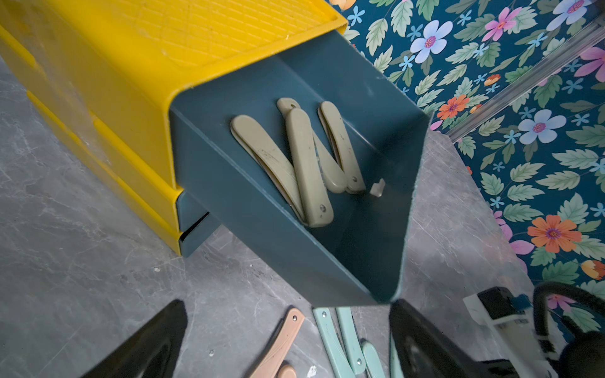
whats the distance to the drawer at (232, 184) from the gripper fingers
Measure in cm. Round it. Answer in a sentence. The drawer at (232, 184) lies roughly 6 centimetres from the fingertips.
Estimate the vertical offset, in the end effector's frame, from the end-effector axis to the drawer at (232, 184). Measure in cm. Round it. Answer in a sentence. For the arm to point straight at the drawer at (232, 184), its up/down shift in the gripper frame is 5 centimetres up.
